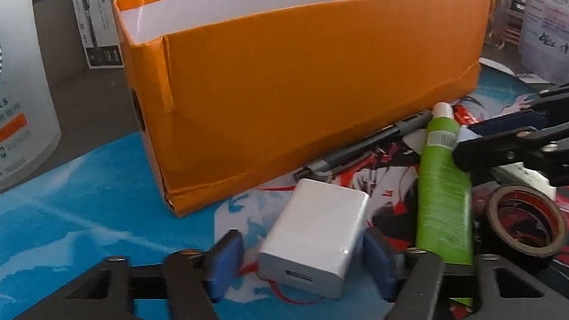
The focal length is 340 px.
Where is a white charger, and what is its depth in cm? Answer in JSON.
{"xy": [318, 241], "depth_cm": 13.5}
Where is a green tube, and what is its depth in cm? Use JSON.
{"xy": [441, 187], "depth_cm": 17.6}
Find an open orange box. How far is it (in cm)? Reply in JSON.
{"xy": [304, 69], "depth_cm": 17.3}
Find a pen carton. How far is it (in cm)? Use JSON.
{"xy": [97, 2], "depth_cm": 32.6}
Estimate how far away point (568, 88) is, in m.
0.171
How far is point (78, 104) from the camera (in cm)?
31.6
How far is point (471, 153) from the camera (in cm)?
17.6
